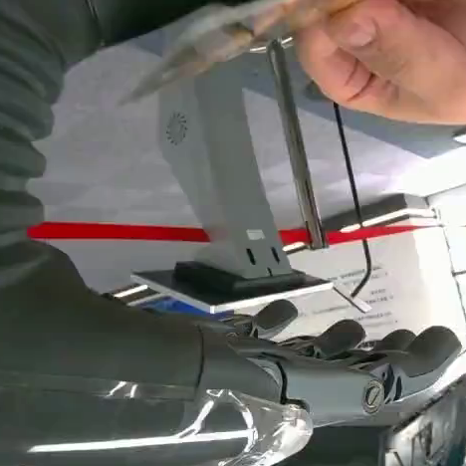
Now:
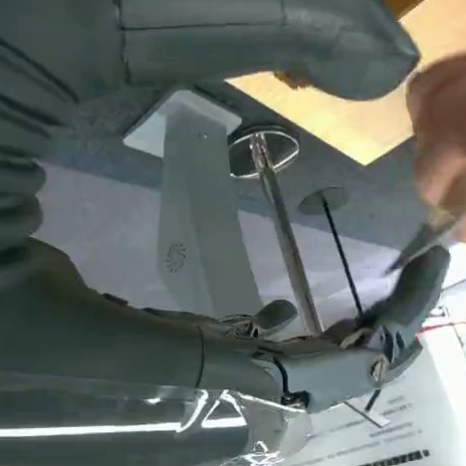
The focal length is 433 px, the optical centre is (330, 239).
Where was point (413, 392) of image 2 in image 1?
[396, 287]
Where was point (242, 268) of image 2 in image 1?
[245, 147]
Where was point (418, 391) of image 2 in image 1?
[401, 287]
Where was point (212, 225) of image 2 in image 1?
[216, 99]
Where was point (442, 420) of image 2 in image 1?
[419, 313]
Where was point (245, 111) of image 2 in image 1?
out of view
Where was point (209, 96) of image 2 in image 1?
out of view
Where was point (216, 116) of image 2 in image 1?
out of view
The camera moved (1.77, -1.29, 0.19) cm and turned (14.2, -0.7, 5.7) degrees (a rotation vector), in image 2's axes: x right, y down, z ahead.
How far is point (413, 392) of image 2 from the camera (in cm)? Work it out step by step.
Match in image 1: (396, 287)
Lens distortion: small
Without the rotation = (396, 287) rotated by (-14.2, 0.7, -5.7) degrees = (416, 393)
Disparity in x = 416 - 413 = 3 px, too small to triangulate
Depth by eye ≈ 495.9 cm
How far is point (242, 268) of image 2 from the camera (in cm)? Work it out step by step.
Match in image 1: (245, 147)
Lens distortion: small
Without the rotation = (245, 147) rotated by (-14.2, 0.7, -5.7) degrees = (249, 264)
Disparity in x = 249 - 242 = 7 px, too small to triangulate
Depth by eye ≈ 129.7 cm
